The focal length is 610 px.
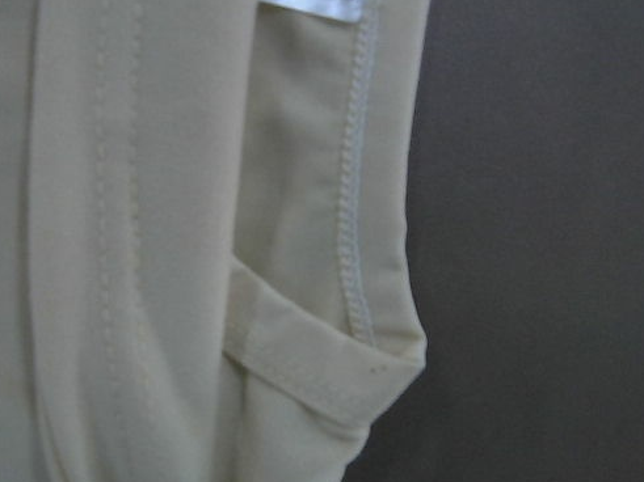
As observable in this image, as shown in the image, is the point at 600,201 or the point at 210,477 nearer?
the point at 210,477

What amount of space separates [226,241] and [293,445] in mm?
48

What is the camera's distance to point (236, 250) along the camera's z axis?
0.448ft

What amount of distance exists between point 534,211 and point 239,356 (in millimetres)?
83

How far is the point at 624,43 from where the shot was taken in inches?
6.27

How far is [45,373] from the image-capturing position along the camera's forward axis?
0.418ft

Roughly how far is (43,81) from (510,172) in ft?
0.36

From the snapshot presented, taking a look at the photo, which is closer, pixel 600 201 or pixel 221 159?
pixel 221 159

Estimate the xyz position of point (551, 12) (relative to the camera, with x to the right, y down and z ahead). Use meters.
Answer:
(0.057, -0.057, 0.155)

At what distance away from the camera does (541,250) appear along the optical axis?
157 mm

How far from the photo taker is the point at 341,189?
5.35 inches

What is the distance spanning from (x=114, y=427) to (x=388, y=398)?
0.06 metres

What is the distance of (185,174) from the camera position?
0.13m

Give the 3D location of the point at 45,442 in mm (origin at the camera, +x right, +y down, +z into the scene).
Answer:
(-60, 44, 129)

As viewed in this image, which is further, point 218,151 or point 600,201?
point 600,201

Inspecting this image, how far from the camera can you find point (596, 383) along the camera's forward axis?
0.16 meters

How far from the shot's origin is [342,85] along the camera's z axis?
13.6 cm

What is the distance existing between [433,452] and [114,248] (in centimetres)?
9.2

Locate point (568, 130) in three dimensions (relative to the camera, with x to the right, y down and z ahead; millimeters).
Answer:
(63, -28, 157)

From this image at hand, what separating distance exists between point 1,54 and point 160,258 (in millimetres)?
53

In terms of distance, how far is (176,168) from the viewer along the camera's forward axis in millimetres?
128
